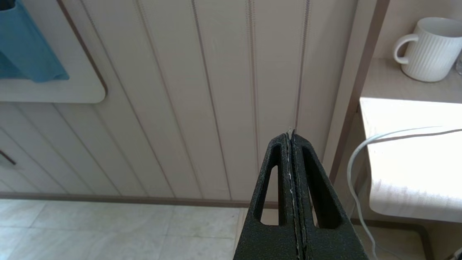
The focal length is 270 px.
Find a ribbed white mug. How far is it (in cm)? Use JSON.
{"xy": [436, 39], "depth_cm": 48.5}
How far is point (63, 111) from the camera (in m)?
0.838
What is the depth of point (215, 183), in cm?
107.5
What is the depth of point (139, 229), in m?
1.137
